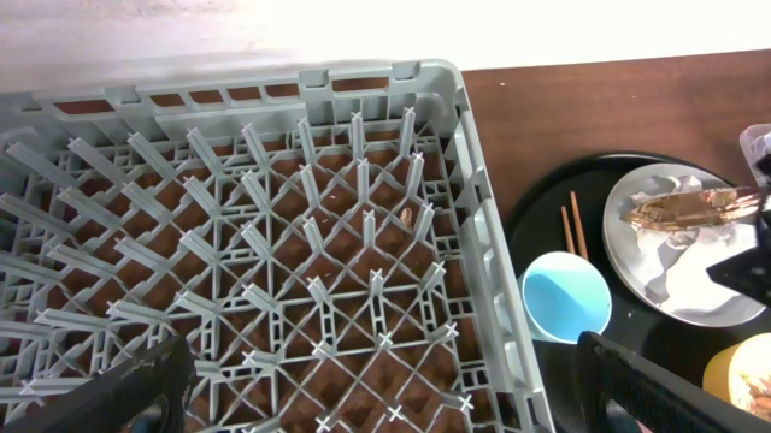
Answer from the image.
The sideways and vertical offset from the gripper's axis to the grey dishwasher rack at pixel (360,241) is 3 centimetres left and 14 centimetres down.
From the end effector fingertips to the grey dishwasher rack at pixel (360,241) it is 33 centimetres.
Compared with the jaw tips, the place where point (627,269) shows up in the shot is higher.
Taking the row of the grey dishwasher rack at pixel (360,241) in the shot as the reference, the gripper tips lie below it.
